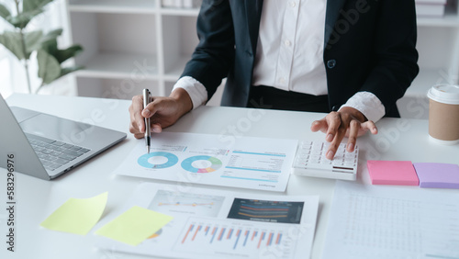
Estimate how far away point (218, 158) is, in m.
1.07
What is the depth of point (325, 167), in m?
1.01
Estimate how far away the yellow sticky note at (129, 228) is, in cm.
85.2
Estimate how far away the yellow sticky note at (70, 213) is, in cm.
88.8
